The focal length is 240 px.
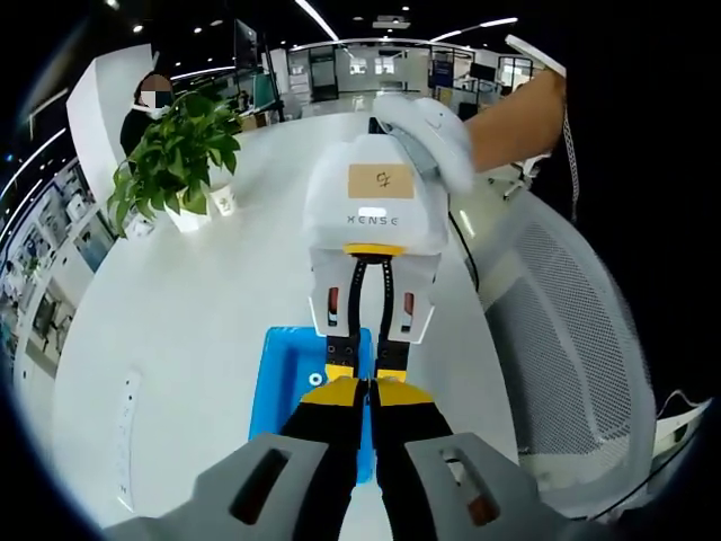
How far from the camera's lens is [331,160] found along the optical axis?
94mm

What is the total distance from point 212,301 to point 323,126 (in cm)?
109.1

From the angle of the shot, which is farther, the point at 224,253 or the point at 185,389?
the point at 224,253

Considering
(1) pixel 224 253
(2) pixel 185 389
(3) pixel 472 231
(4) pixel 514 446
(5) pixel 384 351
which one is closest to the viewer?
(5) pixel 384 351

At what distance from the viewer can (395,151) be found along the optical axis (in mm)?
89

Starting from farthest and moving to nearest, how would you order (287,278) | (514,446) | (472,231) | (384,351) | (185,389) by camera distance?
(472,231) > (287,278) > (185,389) > (514,446) > (384,351)

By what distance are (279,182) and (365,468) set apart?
27.13 inches

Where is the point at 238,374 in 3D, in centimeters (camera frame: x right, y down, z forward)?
(-17.1, 13.9, 26.8)

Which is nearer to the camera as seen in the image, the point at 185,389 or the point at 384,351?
the point at 384,351

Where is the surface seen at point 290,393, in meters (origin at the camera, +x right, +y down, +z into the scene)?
(-0.090, 0.147, 0.251)

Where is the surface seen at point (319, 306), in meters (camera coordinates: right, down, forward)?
(-0.031, 0.023, 0.159)

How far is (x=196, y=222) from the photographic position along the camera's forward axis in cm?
49.6

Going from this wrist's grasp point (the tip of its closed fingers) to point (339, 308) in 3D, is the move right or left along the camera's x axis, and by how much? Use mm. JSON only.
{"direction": "left", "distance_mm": 20}

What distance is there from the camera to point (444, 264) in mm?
383

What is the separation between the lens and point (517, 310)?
11.67 inches

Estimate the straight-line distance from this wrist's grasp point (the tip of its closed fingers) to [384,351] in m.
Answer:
0.040

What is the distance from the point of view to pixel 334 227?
3.59 inches

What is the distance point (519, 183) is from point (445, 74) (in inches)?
171.69

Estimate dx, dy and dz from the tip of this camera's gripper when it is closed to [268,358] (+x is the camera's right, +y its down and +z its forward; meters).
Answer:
(-0.113, 0.040, 0.127)

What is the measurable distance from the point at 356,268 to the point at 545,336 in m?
0.269

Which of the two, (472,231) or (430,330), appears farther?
(472,231)

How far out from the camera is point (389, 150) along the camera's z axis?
90 mm

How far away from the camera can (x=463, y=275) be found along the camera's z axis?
0.363 m

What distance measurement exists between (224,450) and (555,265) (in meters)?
0.489

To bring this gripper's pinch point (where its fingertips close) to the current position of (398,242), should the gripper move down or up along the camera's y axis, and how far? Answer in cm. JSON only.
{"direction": "up", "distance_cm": 7.0}

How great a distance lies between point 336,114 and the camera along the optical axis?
4.292ft

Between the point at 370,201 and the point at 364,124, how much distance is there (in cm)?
119.6
